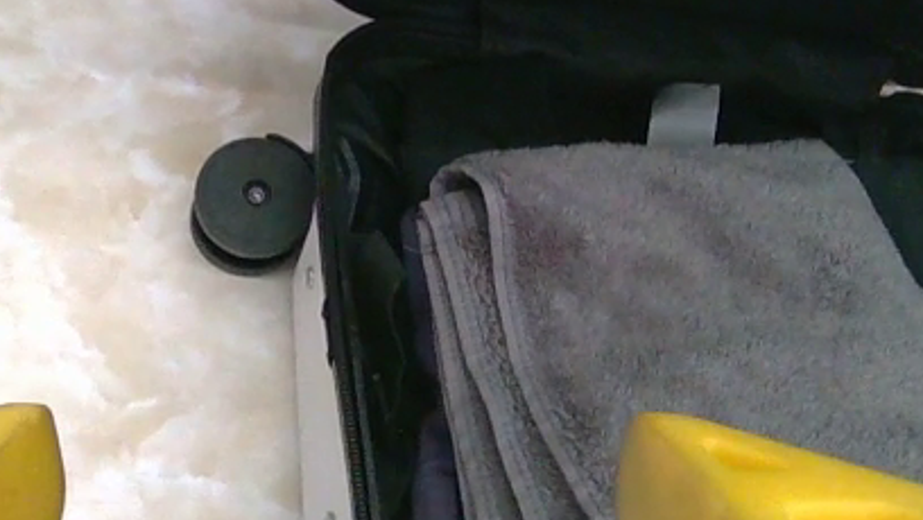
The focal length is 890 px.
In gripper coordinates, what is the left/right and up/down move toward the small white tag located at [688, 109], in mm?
Right by 168 mm; down by 107 mm.
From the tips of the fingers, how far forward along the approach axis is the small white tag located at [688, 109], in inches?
12.6 in.
